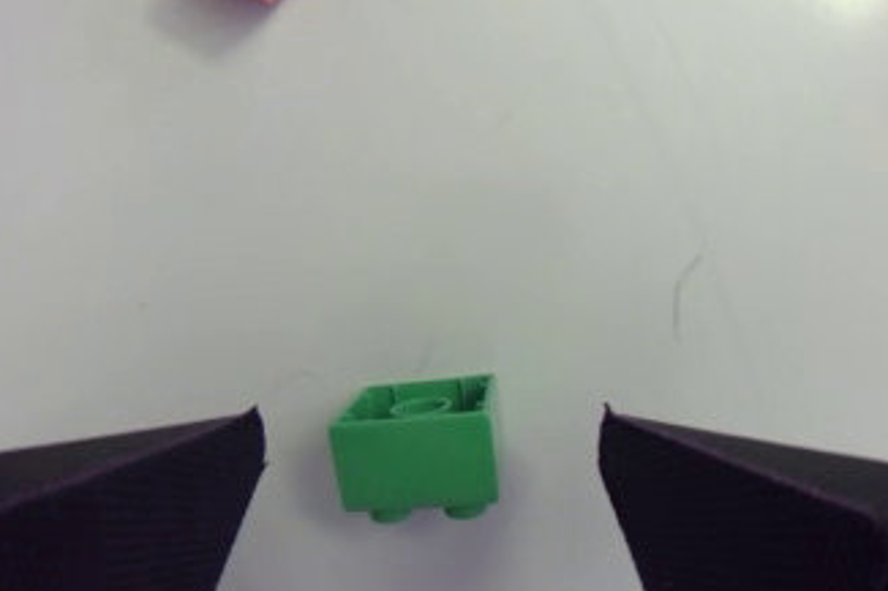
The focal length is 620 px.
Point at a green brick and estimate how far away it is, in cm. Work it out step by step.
Position in the image: (420, 448)
Edge pixels: (333, 455), (494, 443)
Apparent span = sqrt((494 - 333)^2 + (455 - 443)^2) = 161 px
Real span: about 3.1 cm
Depth = focal length * real span / apparent span = 620 * 3.1 / 161 = 11.9 cm
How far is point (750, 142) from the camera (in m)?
0.131
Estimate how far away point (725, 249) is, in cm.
13.3
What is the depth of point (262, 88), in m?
0.147
